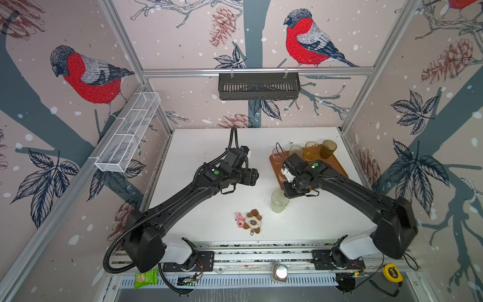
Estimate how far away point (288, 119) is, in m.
1.21
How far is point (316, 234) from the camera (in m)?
0.81
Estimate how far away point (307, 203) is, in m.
0.91
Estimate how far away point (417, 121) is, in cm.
70.3
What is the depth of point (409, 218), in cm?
43.5
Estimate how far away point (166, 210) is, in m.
0.44
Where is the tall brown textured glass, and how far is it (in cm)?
(329, 146), 106.0 cm
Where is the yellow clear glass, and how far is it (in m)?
(310, 147), 1.059 m
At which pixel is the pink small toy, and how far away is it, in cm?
(240, 221), 81.3 cm
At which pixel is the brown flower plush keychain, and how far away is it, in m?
(253, 221), 0.817 m
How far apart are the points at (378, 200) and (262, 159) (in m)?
0.65
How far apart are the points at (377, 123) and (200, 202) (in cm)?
94.1
